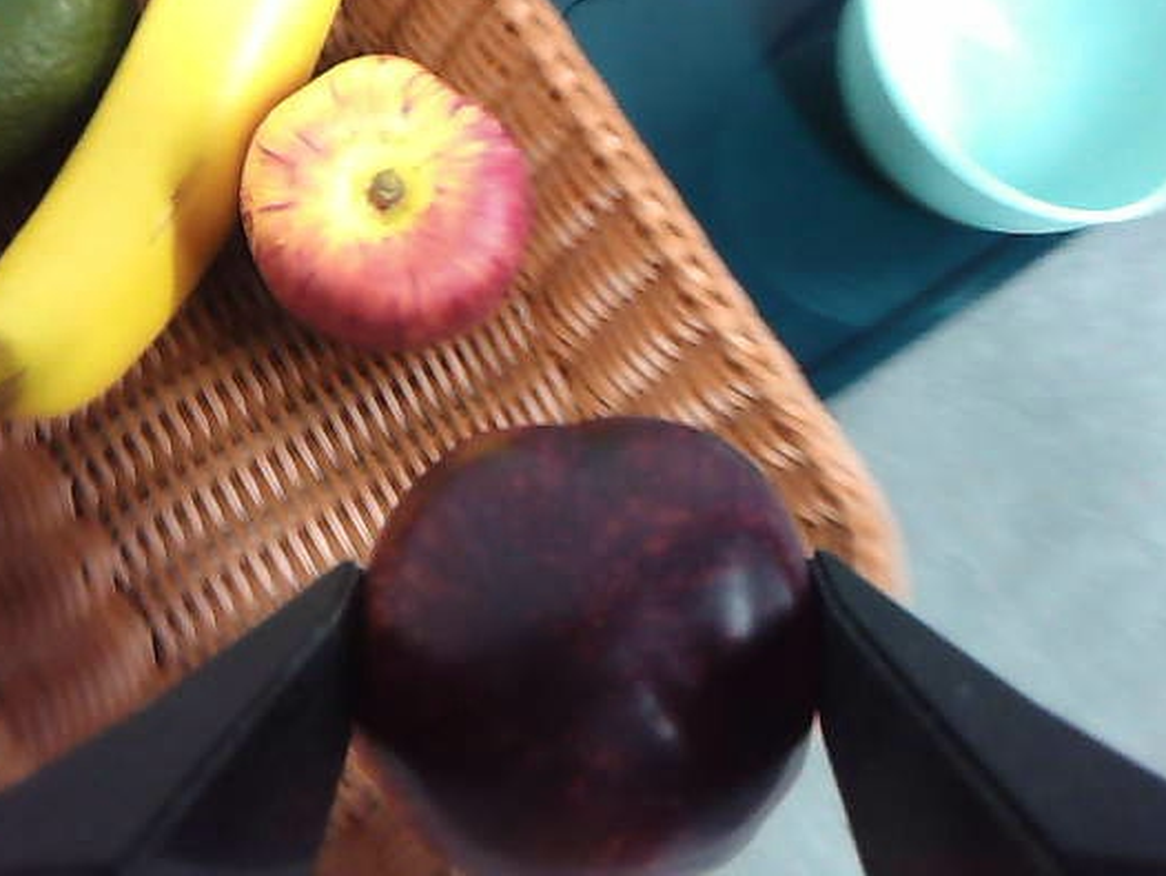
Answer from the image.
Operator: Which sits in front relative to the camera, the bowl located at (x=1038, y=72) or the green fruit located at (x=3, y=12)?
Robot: The green fruit
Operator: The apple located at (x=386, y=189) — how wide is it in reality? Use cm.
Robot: About 6.6 cm
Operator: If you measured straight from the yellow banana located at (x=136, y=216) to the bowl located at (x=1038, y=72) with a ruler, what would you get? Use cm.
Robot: About 29.5 cm
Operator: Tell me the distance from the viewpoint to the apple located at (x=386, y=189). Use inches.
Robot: About 8.9 in
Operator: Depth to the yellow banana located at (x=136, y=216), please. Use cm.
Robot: About 23.4 cm
